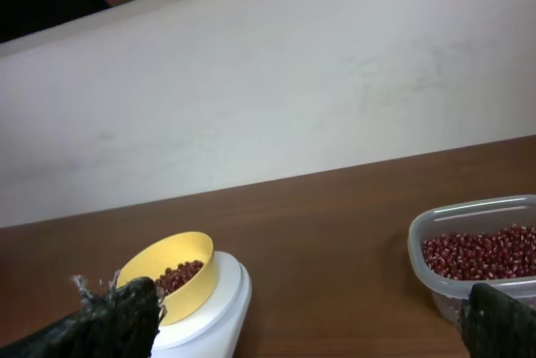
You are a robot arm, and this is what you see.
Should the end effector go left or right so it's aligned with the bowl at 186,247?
left
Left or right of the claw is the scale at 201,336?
left
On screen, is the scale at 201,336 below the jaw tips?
yes
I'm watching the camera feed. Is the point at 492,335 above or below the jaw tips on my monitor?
below
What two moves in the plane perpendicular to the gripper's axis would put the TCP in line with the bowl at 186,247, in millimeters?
left by 172mm, down by 187mm
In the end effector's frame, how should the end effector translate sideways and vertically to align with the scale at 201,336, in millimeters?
left by 122mm, down by 226mm
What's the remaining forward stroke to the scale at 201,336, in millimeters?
about 170mm
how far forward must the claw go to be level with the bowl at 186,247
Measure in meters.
about 0.275m
